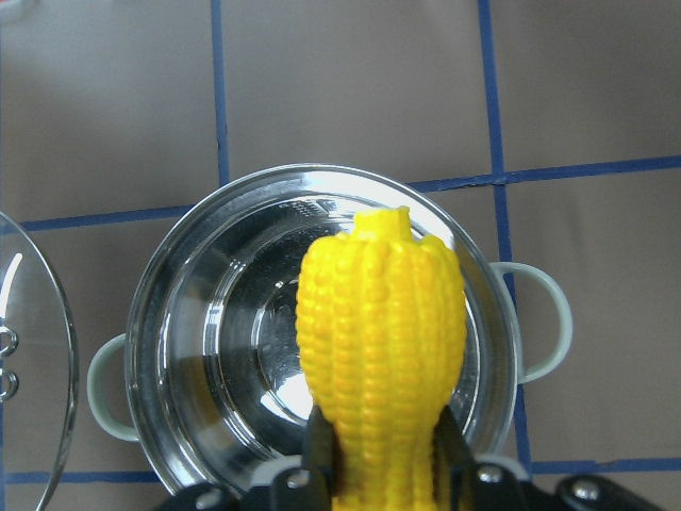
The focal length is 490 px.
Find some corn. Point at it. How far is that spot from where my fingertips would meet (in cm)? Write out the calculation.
Where the fingertips would meet: at (379, 435), depth ~ 16.0 cm
Corn: at (381, 306), depth ~ 12.7 cm
Forward = object depth - fingertip depth = 12.7 - 16.0 = -3.3 cm
Right of the fingertips ~ -0.2 cm
Down from the fingertips ~ -4.5 cm
Total distance = sqrt(forward**2 + right**2 + down**2) = sqrt((-3.3)**2 + (-0.2)**2 + (-4.5)**2) = 5.6 cm
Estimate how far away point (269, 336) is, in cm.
39.4
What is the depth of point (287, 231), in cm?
35.7
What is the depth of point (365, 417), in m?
0.129
